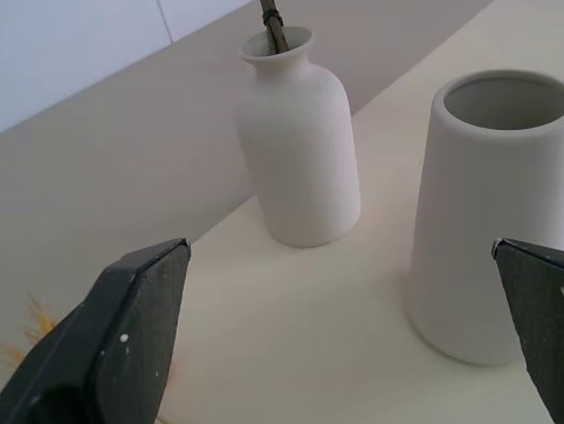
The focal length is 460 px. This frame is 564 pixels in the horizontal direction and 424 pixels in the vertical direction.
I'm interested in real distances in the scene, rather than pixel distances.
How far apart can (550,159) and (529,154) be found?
1.0 cm

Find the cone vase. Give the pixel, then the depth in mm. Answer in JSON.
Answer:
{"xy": [495, 220], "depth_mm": 186}

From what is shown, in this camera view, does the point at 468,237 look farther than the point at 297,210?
No

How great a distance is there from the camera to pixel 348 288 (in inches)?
11.85

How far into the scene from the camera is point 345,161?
12.12 inches

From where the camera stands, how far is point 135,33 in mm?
689

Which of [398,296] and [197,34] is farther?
[197,34]

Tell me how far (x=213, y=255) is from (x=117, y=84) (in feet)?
1.39

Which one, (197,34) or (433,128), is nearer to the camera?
(433,128)

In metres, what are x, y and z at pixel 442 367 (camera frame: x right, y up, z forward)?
(0.088, -0.085, 0.243)

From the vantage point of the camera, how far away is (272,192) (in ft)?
1.02

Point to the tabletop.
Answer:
[307, 361]

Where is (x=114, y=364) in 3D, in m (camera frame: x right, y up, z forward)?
(-0.023, -0.021, 0.064)

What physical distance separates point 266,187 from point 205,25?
57.0 centimetres

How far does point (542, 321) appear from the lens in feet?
0.27

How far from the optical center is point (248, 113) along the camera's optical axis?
28.3cm

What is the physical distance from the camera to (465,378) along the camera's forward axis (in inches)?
9.27

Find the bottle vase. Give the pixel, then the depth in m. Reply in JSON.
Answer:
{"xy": [297, 150], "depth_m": 0.283}

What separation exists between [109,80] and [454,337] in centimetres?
62.5

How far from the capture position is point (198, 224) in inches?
15.34
